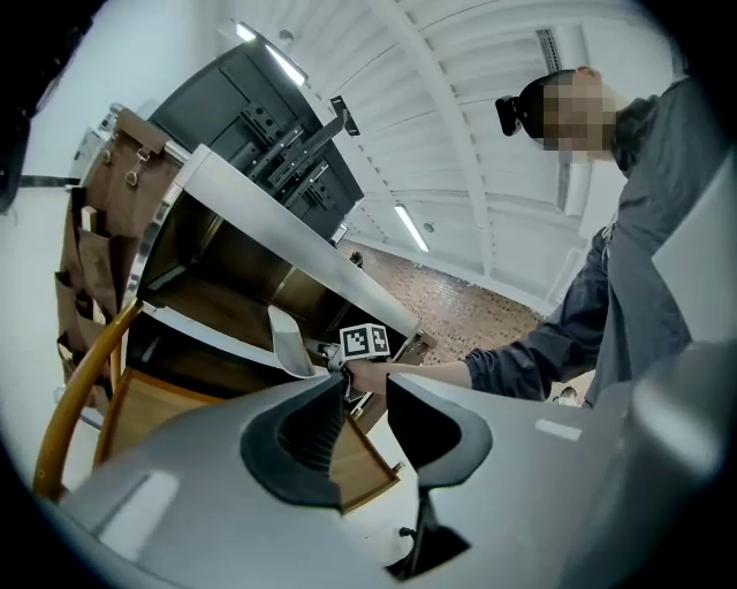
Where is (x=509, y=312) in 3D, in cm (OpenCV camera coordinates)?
(258.1, 37.2, 268.5)

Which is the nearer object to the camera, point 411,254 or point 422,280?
point 422,280

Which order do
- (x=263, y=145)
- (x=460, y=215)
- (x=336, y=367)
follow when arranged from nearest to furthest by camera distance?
(x=336, y=367) < (x=263, y=145) < (x=460, y=215)

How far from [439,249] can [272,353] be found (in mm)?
4247

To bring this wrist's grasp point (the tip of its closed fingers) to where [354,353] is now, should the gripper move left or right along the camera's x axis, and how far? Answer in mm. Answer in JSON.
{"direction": "left", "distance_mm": 36}

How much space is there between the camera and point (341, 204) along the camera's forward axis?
1.13m

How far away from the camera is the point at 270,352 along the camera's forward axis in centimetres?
39.8

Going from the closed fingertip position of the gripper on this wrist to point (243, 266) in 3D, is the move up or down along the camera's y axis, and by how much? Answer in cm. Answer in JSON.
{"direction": "up", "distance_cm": 16.0}

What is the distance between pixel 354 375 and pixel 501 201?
2.58m

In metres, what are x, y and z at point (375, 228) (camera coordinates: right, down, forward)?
(0.209, -1.956, 5.124)

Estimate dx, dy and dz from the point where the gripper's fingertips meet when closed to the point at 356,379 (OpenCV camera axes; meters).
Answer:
(-0.033, 0.120, 0.213)

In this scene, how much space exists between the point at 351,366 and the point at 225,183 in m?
0.40

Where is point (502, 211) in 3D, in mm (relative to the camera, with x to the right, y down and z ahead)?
(1771, -1080, 1854)

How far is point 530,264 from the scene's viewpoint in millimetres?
2201

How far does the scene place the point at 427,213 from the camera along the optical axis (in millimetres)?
3070

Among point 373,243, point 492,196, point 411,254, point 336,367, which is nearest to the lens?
point 336,367

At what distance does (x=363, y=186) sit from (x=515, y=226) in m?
3.07

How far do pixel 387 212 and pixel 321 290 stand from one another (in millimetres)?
3737

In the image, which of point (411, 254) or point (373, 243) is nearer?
point (411, 254)

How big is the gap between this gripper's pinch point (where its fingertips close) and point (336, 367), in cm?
24.4

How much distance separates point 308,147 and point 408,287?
3832mm

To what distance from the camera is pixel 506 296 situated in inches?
110.93

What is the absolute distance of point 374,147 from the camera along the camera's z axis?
2277mm

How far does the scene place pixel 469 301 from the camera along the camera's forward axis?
10.557 feet

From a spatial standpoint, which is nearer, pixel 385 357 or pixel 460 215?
pixel 385 357

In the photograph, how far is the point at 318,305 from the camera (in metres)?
0.87

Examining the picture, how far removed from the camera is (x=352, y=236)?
5987 millimetres
